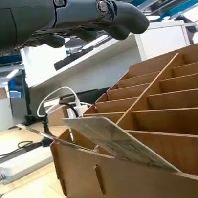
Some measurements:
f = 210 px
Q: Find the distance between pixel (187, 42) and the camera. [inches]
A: 24.0 in
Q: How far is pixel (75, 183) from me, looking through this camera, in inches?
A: 8.6 in
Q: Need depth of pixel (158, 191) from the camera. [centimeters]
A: 11.6 cm
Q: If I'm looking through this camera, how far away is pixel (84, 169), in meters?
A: 0.189 m
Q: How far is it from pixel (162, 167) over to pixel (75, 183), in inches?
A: 5.2 in
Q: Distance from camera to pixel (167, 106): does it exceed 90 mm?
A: Yes
